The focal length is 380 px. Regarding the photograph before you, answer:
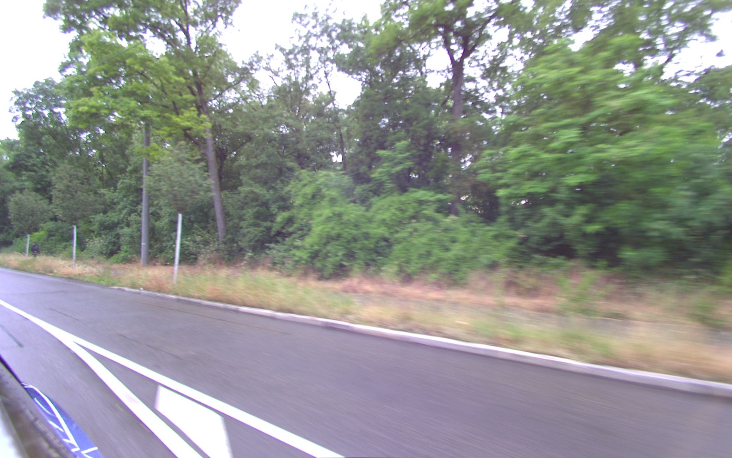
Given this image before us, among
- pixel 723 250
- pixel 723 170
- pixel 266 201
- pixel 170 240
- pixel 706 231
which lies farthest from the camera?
pixel 170 240

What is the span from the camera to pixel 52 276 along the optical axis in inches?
722

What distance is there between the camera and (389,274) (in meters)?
13.4

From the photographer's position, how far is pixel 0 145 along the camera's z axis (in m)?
64.7

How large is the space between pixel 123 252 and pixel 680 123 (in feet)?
120

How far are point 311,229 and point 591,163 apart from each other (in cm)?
1040

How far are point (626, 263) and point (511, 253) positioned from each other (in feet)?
9.30

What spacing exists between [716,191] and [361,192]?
14741mm

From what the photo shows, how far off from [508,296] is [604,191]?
11.9ft

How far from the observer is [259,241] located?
61.0 feet

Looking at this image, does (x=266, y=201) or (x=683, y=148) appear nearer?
(x=683, y=148)

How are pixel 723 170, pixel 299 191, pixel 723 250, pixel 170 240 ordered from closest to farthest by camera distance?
pixel 723 250 < pixel 723 170 < pixel 299 191 < pixel 170 240

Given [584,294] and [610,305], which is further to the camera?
[610,305]

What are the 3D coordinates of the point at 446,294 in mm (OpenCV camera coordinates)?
(2471, 1849, 10901)

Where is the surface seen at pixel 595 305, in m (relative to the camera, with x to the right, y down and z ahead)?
(5.23, 1.68, 8.45)

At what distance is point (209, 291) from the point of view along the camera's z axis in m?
9.47

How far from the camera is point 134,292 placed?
39.3 feet

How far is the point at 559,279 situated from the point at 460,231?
3.54 m

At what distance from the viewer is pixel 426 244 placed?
42.8 feet

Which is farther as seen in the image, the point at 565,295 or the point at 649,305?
the point at 565,295

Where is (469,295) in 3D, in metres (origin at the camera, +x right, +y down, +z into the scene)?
(3.09, 1.88, 10.83)

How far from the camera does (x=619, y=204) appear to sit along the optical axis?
9292mm

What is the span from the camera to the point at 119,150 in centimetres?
4161
